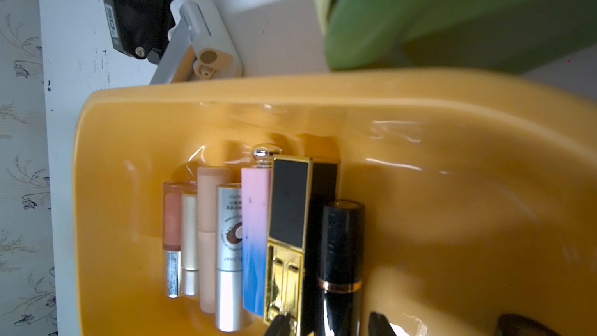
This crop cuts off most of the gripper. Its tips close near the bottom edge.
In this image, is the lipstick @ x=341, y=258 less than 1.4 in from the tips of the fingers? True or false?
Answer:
true
